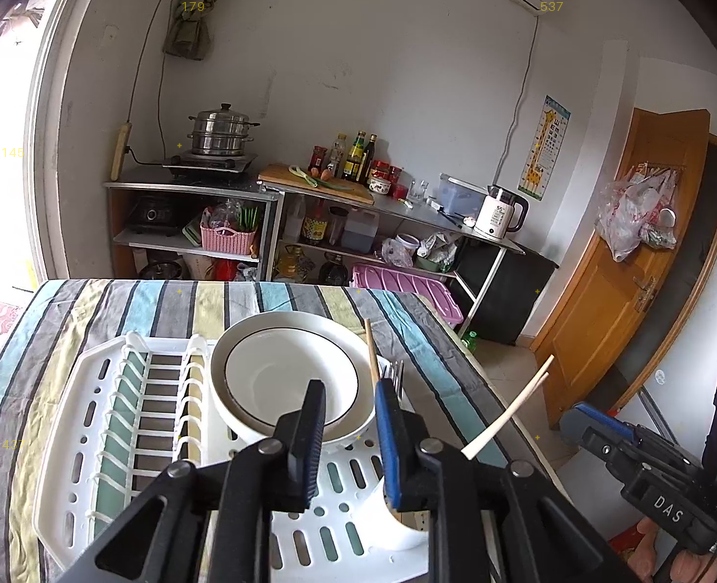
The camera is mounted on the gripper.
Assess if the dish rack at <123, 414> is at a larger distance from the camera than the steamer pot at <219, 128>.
no
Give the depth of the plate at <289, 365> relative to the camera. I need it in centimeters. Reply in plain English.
The estimated depth of the plate at <289, 365> from the camera is 28.1 centimetres.
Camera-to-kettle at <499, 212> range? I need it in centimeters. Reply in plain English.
Measured from the camera, the kettle at <499, 212> is 118.3 centimetres away.
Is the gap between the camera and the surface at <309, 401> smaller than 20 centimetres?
yes
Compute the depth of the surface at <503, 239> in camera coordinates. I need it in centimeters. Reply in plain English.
The scene depth at the surface at <503, 239> is 132.0 centimetres.
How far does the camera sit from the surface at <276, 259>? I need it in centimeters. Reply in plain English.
Looking through the camera, the surface at <276, 259> is about 141.8 centimetres away.
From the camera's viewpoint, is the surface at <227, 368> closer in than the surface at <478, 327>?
yes
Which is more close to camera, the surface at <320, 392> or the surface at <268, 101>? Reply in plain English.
Of the surface at <320, 392> and the surface at <268, 101>, the lower depth value goes to the surface at <320, 392>.
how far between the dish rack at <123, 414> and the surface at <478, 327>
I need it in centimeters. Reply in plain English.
The direct distance between the dish rack at <123, 414> and the surface at <478, 327> works out to 193.9 centimetres.
